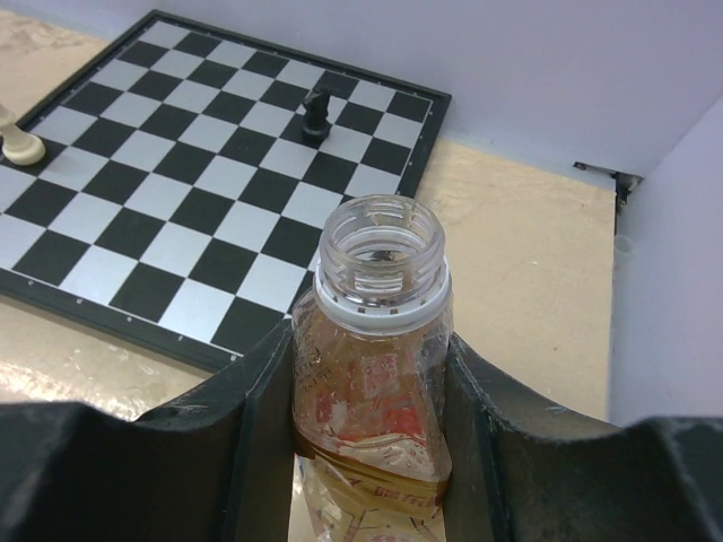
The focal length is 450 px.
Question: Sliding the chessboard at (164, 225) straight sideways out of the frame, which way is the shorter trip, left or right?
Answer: left

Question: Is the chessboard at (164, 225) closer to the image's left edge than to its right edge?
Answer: yes

